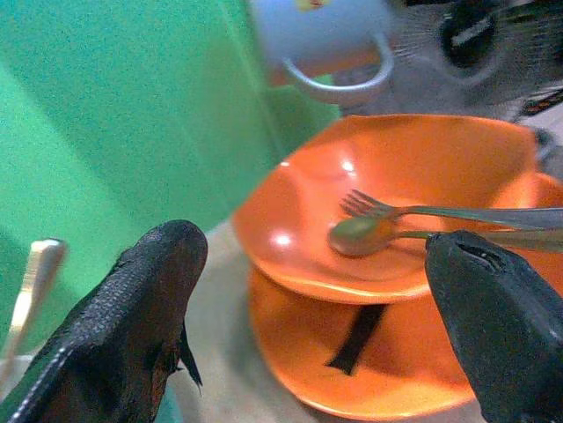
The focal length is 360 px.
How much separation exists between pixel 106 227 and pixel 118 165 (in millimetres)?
60

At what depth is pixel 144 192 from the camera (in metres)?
0.330

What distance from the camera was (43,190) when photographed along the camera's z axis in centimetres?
29.2

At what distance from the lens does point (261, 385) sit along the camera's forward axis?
224 millimetres

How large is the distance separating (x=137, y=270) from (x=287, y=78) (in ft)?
0.528

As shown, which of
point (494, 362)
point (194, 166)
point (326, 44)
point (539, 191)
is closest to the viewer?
point (494, 362)

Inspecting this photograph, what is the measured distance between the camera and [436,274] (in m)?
0.092

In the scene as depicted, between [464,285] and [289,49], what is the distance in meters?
0.158

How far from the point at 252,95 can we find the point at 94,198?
0.169 metres

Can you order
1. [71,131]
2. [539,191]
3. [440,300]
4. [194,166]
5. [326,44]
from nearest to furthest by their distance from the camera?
[440,300] < [326,44] < [539,191] < [71,131] < [194,166]

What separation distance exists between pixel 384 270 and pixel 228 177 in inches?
7.48

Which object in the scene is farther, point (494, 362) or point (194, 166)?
point (194, 166)

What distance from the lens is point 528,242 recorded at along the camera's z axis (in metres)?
0.163

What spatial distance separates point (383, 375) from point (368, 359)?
0.046 feet

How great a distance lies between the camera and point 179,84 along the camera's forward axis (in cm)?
30.9

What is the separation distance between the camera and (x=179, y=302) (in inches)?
3.18

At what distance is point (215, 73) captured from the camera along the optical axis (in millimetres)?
318

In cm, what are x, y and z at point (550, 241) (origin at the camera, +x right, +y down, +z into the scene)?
(11.7, 1.4, 15.6)

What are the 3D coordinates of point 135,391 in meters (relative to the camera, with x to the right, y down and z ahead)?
(-0.026, 0.032, 0.064)

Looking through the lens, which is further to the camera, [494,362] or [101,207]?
[101,207]

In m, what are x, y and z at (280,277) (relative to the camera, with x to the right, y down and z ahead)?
(-0.002, 0.038, 0.208)

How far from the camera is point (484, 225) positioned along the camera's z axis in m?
0.191
